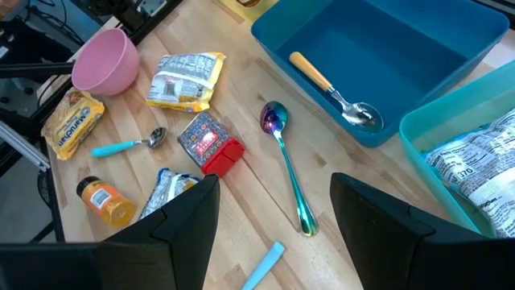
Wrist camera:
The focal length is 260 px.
> If the camera had to face the green bin located at (475, 168) squarely, which way would it rotate, left or right?
right
> If someone crossed the iridescent spoon located at (302, 209) over to the gripper's opposite side, would it move right or left as seen by the camera?
left
